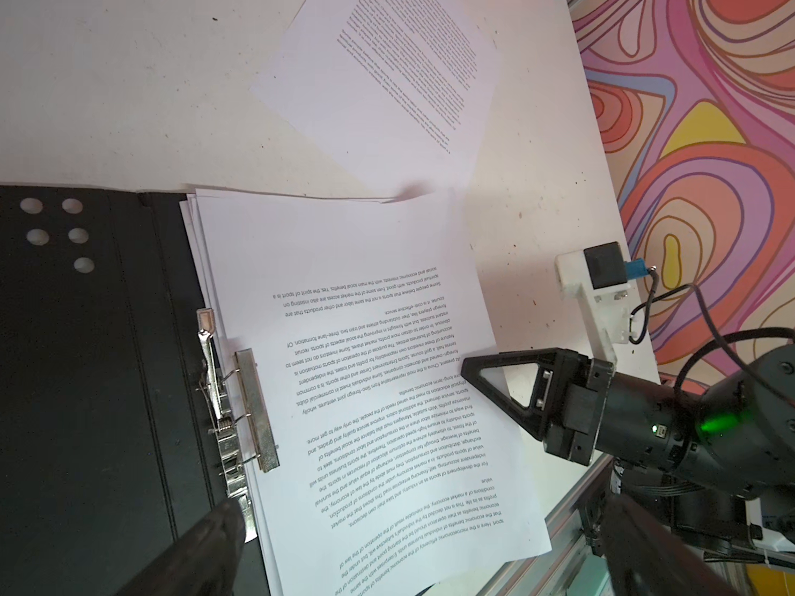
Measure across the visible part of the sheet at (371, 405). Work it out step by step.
Physical span ~ 30.0 cm
Endpoints: (318, 201), (420, 590)
Span in the image = sqrt((420 - 318)**2 + (590 - 201)**2) = 402 px
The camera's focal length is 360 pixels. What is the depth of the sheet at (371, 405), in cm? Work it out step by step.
Distance = focal length * physical span / span in the image = 360 * 30.0 / 402 = 26.9 cm
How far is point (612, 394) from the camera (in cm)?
25.4
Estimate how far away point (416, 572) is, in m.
0.29
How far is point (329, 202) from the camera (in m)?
0.29
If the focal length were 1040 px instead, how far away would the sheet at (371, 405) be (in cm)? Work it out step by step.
Distance = focal length * physical span / span in the image = 1040 * 30.0 / 402 = 77.6 cm
